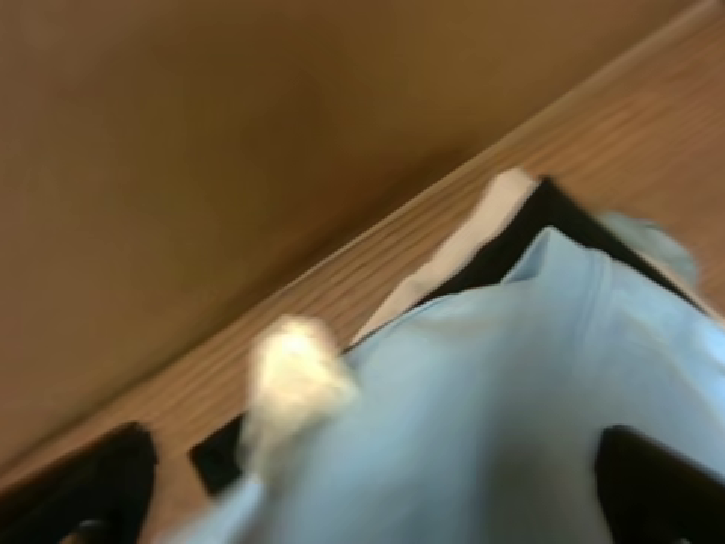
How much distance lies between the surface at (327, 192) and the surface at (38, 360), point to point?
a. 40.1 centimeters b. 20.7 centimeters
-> b. 20.7 centimeters
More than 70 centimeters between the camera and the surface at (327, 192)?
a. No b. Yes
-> a. No
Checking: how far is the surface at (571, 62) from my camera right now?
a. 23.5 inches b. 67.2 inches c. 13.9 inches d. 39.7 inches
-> c. 13.9 inches
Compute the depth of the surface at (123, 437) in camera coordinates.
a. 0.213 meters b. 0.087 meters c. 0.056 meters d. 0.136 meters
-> b. 0.087 meters
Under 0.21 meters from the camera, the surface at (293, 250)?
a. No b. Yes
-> a. No
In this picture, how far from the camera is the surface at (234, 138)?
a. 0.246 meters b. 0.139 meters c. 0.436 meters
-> a. 0.246 meters
